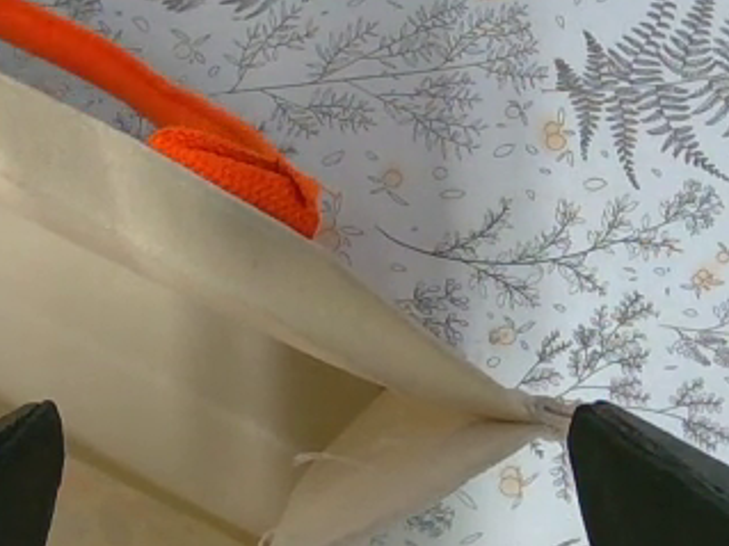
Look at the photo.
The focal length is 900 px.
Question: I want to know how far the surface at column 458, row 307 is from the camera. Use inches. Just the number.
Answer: 16.5

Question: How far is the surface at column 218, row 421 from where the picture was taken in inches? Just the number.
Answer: 16.0

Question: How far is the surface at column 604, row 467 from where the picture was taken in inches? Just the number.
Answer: 5.3

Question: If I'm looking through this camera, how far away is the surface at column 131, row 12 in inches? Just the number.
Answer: 16.8

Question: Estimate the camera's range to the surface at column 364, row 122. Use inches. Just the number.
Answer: 16.8

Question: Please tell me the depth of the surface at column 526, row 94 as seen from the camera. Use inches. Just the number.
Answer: 16.9

